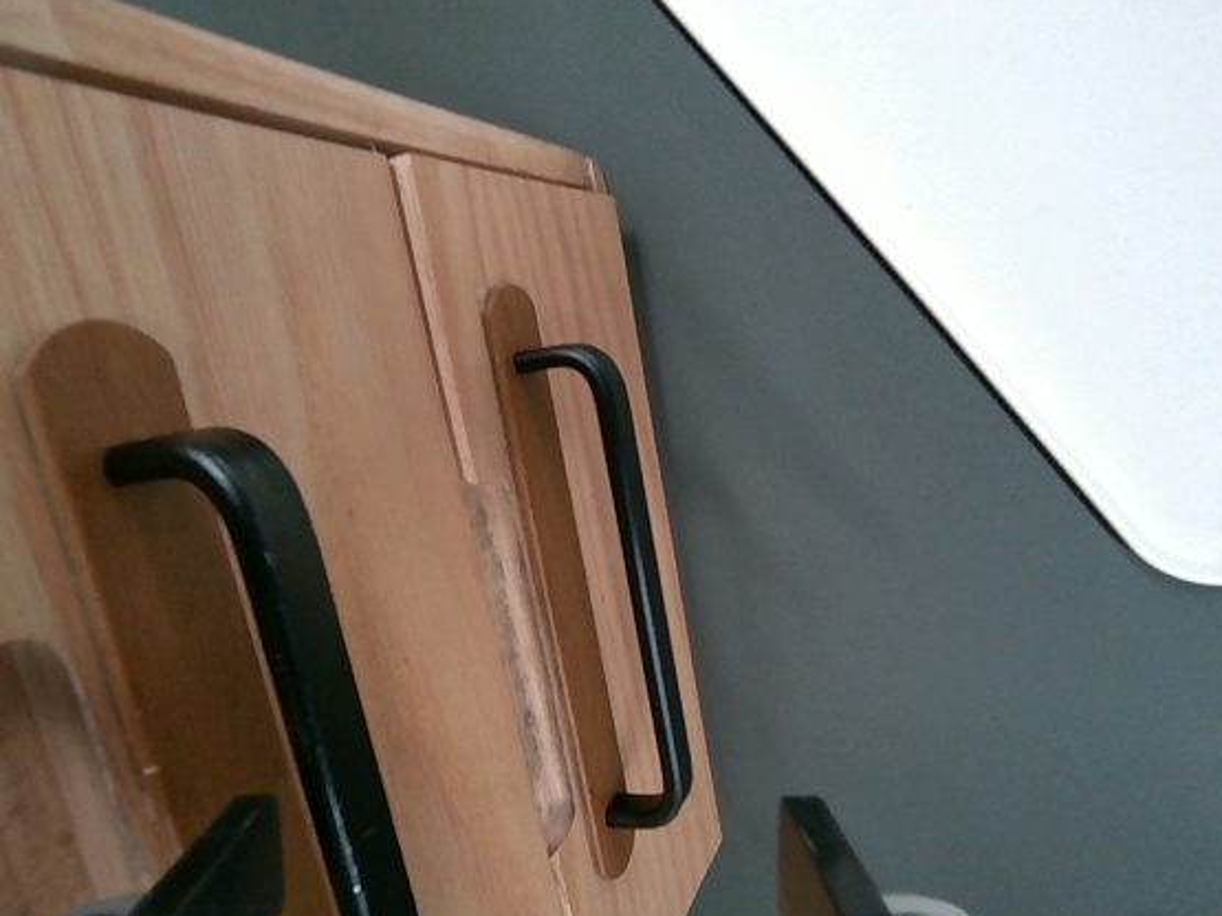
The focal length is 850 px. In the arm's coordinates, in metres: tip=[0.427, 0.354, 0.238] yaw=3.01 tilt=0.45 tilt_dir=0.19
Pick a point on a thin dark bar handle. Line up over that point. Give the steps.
Thin dark bar handle: pixel (630, 811)
Spot straight below the gripper: (795, 497)
Error right in the picture ≈ -0.028 m
Error up in the picture ≈ -0.086 m
Picture right, in the arm's axes = (cos(yaw), sin(yaw)) = (cos(3.01), sin(3.01)) = (-0.991, 0.131)
Picture up, in the arm's axes = (-sin(yaw), cos(yaw)) = (-0.131, -0.991)
Move = error right × picture right + error up × picture up = -0.028 × (-0.991, 0.131) + (-0.086) × (-0.131, -0.991) = (0.039, 0.082) m
New position = tip + move = (0.427, 0.354) + (0.039, 0.082) = (0.466, 0.436) m
Distance to move = √(0.039² + 0.082²) = 0.091 m
Already lined up (within 0.02 m)? 0.091 ≥ 0.02, so no
